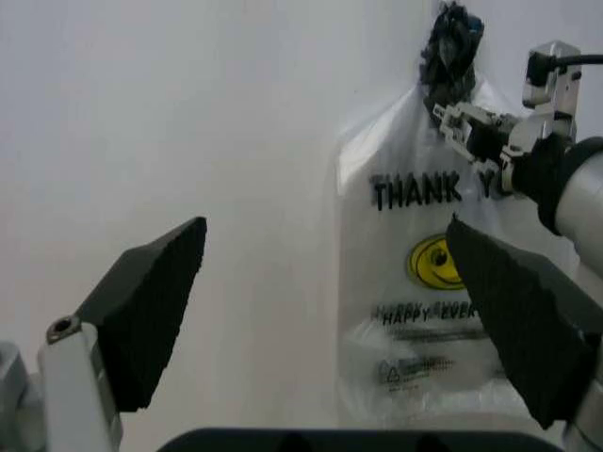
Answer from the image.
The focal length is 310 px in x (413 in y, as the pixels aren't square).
The surface at (140, 38) is at a depth of 41.2 centimeters.
The Euclidean distance from the bag at (424, 282) to the surface at (293, 51) measures 31.8 centimeters.
Measured from the camera, the bag at (424, 282) is 45.8 centimeters away.
